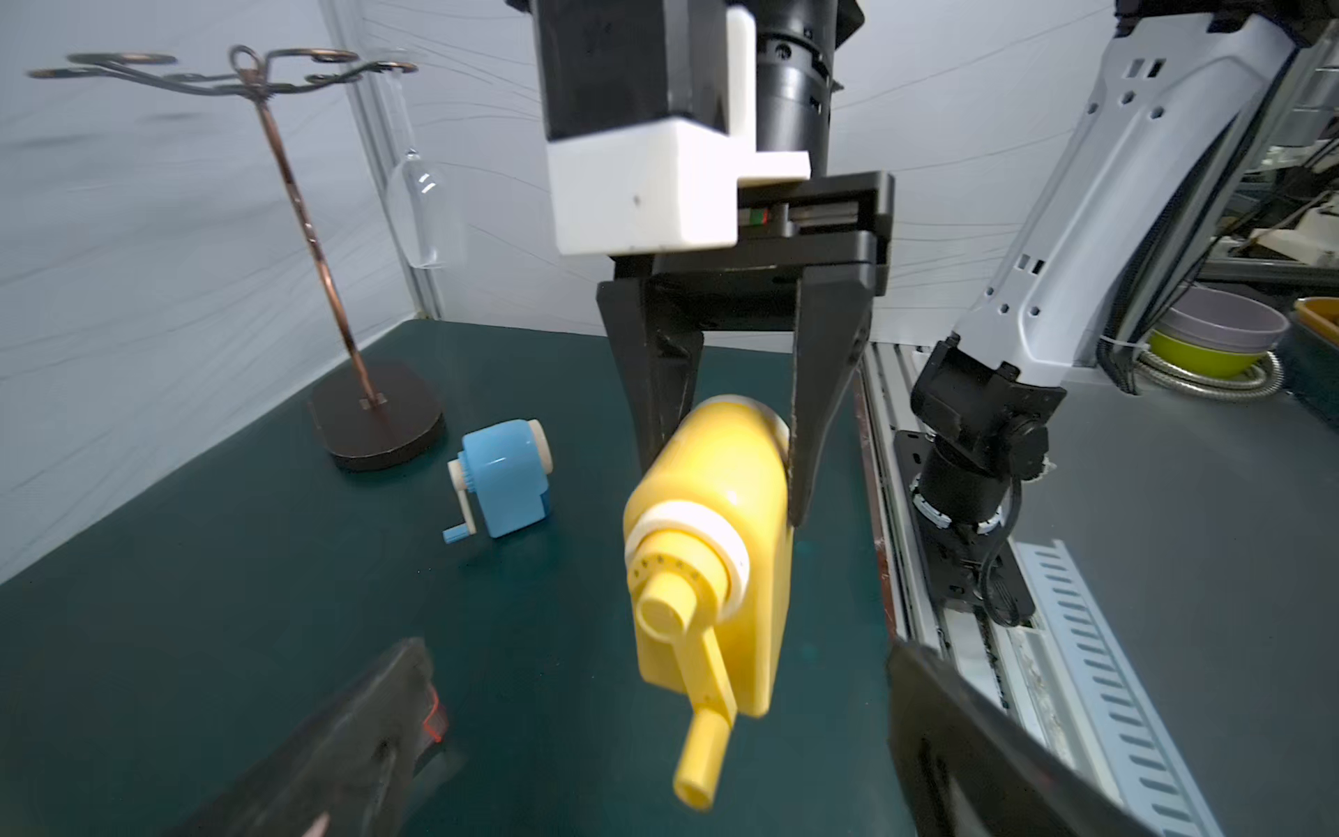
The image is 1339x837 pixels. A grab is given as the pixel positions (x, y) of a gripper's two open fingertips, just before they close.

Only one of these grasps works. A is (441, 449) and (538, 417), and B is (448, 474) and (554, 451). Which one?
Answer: B

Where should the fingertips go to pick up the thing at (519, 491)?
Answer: [[446, 481], [556, 462]]

